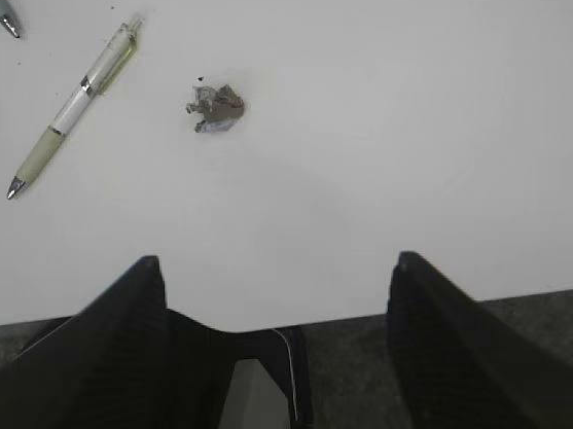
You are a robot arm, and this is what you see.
Prompt: Relative to the hand, does the white pen near <119, 48> fall on the left or right?
Response: left

Prompt: Tell me how much farther the gripper must advance to line up with the white pen near <119, 48>.
Response: 249mm

